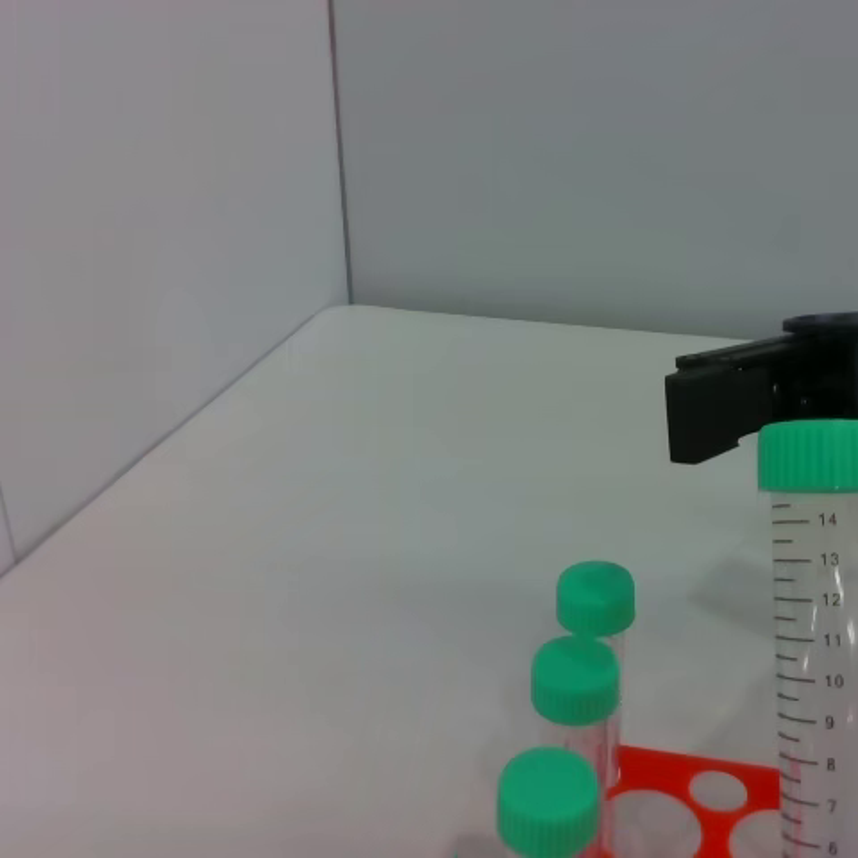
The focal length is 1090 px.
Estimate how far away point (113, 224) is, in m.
0.53
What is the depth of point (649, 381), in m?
0.70
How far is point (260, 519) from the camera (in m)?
0.53
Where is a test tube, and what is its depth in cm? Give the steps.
Pixel: (546, 787)
Endpoints: (497, 802), (599, 802)
Apparent size = 599 - 497 = 102 px
Real size ≈ 2.0 cm
Depth = focal length × real size / apparent size = 1090 × 2.0 / 102 = 21.4 cm
